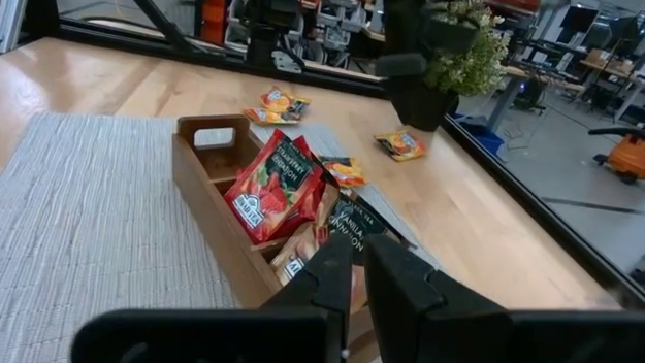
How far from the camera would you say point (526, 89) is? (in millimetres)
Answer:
approximately 3663 mm
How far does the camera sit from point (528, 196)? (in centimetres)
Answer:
approximately 46 cm
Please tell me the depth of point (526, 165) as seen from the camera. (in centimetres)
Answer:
approximately 275 cm
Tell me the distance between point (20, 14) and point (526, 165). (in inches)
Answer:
approximately 122 in
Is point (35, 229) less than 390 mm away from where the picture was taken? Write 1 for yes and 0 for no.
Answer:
1
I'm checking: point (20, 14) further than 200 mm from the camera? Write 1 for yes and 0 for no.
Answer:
1
